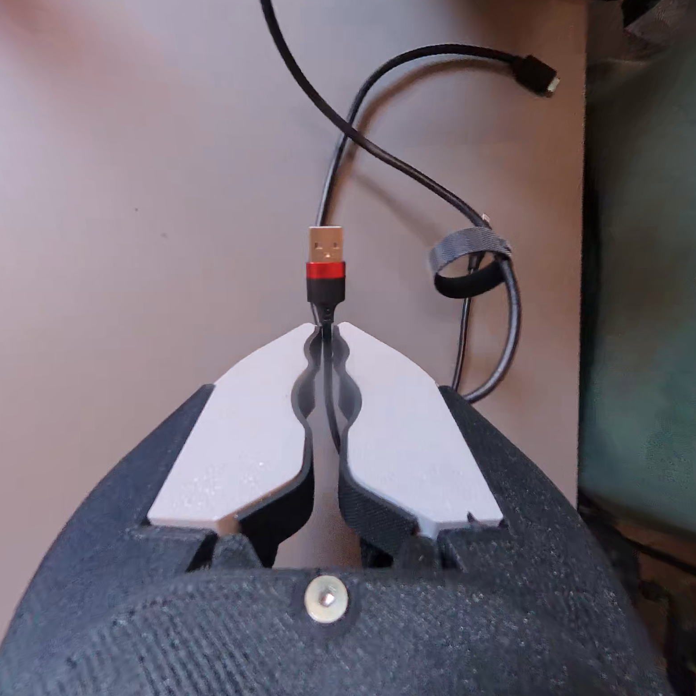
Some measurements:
Query: The pale grey table @ (85, 202): less than 7 cm from camera? Answer yes or no.
Result: No
Query: Checking: how far is the red-collared USB-A plug @ (326, 264) from my camera right now? Round it.
Result: 12 cm
Query: Report the depth value at the surface at (52, 408). Round it.
Result: 13 cm
Query: Camera-to-surface at (374, 318) range? Round it.
Result: 19 cm
Query: Can you see whether the surface at (272, 482) or the surface at (31, 574) is farther from the camera?
Result: The surface at (31, 574)
